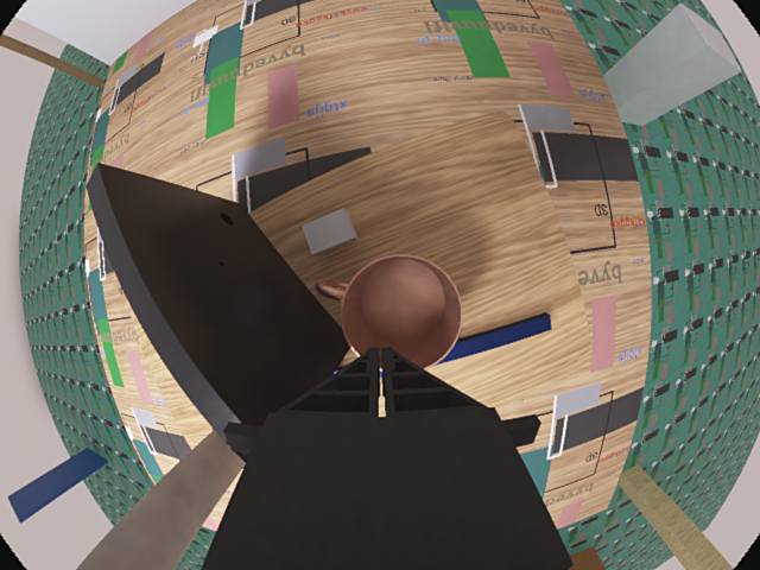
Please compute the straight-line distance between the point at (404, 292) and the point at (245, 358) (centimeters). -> 18.8
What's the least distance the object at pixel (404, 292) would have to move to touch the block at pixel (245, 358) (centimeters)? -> 2.4
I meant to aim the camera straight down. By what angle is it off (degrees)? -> 7
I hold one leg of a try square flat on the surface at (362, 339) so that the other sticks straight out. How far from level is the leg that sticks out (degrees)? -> 1
